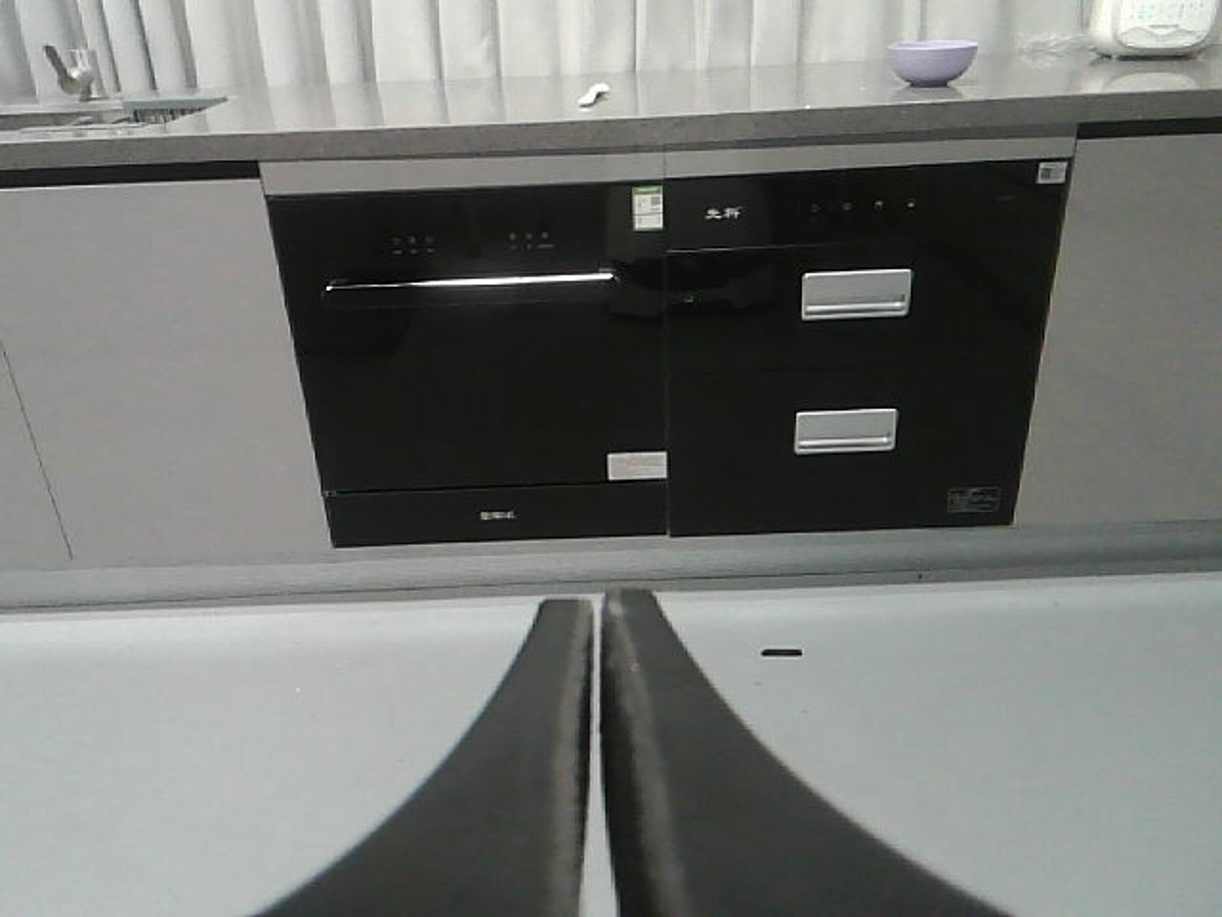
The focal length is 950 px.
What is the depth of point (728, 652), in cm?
151.5
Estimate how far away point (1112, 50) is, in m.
1.672
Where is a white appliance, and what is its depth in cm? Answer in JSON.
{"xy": [1177, 37], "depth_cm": 160.3}
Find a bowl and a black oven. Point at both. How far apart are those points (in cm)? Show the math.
Bowl: at (919, 62), depth ≈ 141.8 cm
Black oven: at (478, 325), depth ≈ 146.3 cm
Difference across the image ≈ 76.5 cm
Depth difference = 146.3 - 141.8 = 4.5 cm
Distance = √(difference across the image² + depth difference²) = √(76.5² + 4.5²) = 76.6 cm
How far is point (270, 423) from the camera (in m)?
1.535
